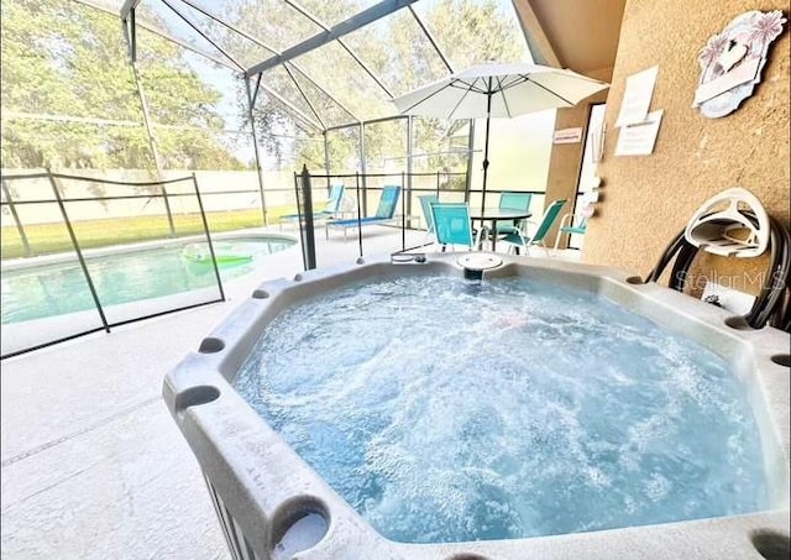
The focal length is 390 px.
- Please, the length of the patio umbrella?
[A] 2.50 metres
[B] 0.77 metres
[C] 1.38 metres
- A
- Distance from the patio umbrella seen at <497, 95> to the umbrella pole seen at <486, 145>?
[A] 0.64 metres
[B] 0.30 metres
- A
